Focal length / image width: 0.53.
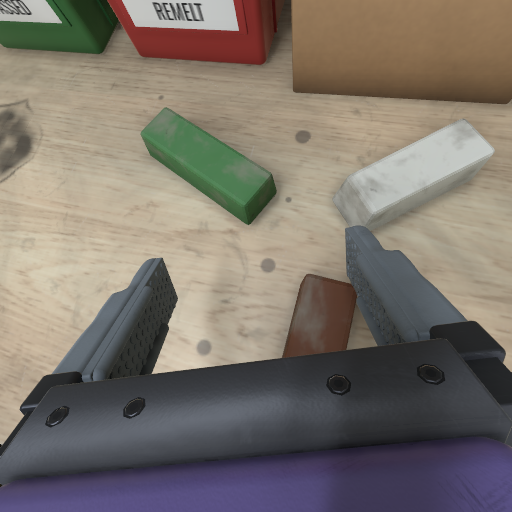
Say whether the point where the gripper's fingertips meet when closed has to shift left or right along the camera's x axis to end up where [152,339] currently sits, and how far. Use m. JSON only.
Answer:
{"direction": "left", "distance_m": 0.046}

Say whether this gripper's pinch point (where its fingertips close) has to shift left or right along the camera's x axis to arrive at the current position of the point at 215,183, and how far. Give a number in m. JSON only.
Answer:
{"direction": "left", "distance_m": 0.030}

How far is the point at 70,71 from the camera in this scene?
32.3 centimetres

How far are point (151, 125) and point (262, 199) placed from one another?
114mm

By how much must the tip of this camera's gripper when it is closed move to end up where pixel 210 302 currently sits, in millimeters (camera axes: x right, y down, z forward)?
(-36, 31, 70)

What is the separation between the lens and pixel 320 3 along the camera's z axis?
7.70 inches

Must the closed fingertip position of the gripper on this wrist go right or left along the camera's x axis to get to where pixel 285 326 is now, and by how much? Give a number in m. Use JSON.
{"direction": "right", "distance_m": 0.022}

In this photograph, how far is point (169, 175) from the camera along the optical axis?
263 millimetres

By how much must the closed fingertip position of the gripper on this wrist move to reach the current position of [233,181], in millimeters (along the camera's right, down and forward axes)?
(-17, -61, 59)

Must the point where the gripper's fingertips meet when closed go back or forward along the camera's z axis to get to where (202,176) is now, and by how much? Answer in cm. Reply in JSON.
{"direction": "forward", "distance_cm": 6.5}

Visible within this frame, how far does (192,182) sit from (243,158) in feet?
0.178

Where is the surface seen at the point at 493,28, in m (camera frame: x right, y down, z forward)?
(0.157, -0.150, 0.188)

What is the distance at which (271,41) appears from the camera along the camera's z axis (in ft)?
0.939

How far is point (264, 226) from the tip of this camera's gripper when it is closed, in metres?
0.087

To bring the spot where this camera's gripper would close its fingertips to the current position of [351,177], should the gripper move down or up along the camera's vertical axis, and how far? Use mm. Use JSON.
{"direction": "up", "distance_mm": 60}

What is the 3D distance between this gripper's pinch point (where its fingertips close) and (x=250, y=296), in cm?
7.2

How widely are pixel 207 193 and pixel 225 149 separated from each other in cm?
3.9

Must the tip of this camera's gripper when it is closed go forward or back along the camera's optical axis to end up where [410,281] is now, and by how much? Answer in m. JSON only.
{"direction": "back", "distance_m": 0.058}

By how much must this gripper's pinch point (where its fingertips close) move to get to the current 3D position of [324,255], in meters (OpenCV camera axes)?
(0.053, -0.005, 0.068)

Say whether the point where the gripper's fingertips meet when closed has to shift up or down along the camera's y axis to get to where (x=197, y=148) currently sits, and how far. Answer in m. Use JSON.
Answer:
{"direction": "up", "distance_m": 0.090}
